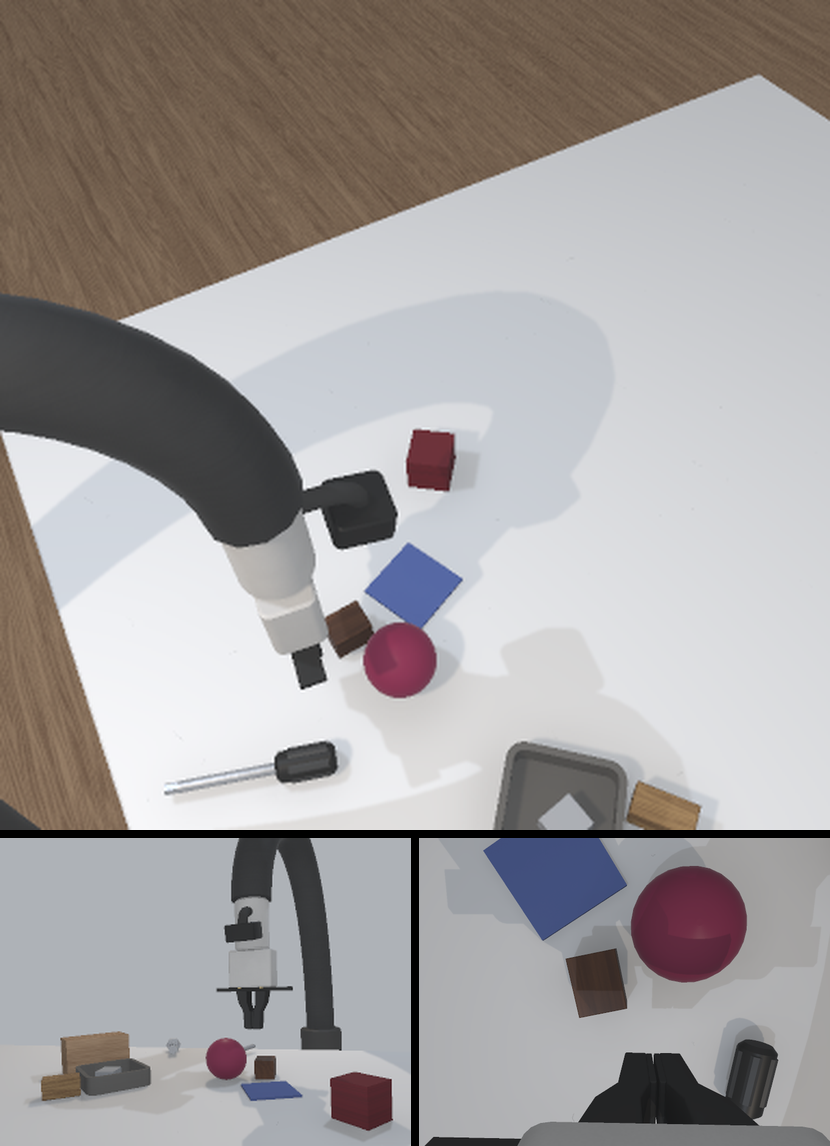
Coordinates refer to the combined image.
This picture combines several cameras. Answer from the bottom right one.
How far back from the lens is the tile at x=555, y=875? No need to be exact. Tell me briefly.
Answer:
18 cm.
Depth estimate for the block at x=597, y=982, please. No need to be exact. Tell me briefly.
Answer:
About 16 cm from the camera.
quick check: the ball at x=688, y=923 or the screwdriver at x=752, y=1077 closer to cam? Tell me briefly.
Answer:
Should be the ball.
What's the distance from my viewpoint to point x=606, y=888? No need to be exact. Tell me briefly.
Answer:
Point x=606, y=888 sits about 18 cm away.
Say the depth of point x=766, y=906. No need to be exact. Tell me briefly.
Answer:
About 18 cm.
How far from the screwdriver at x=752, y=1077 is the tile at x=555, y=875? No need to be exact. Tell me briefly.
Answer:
16 cm
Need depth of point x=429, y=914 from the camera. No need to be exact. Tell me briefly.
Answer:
The depth is 18 cm.
